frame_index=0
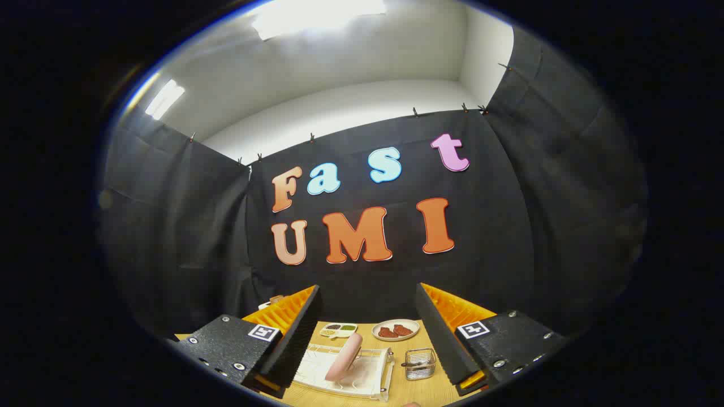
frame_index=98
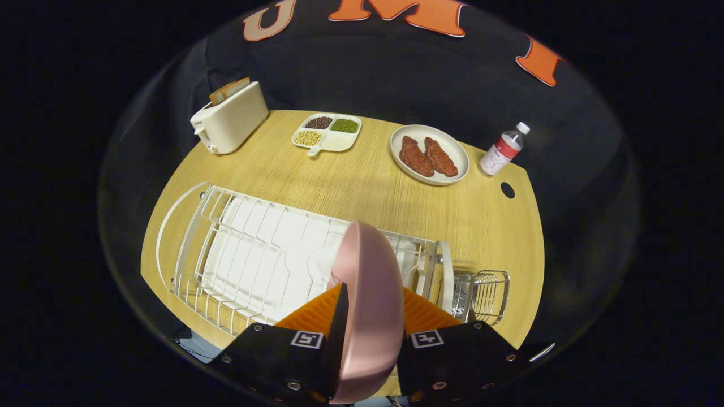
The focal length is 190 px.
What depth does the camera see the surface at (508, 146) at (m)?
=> 0.295 meters
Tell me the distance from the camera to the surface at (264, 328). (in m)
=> 0.062 meters
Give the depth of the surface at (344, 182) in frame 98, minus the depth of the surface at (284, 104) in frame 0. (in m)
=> -1.324 meters
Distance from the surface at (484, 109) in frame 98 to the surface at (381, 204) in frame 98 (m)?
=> 0.406 meters
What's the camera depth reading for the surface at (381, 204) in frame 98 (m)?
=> 0.327 meters
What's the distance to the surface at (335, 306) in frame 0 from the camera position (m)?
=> 0.802 meters
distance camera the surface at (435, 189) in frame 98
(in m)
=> 0.354 meters
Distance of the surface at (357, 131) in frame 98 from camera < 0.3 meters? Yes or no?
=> no
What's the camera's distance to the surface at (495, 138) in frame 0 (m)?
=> 0.812 meters
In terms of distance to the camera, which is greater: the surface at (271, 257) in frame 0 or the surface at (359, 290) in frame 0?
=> the surface at (271, 257) in frame 0
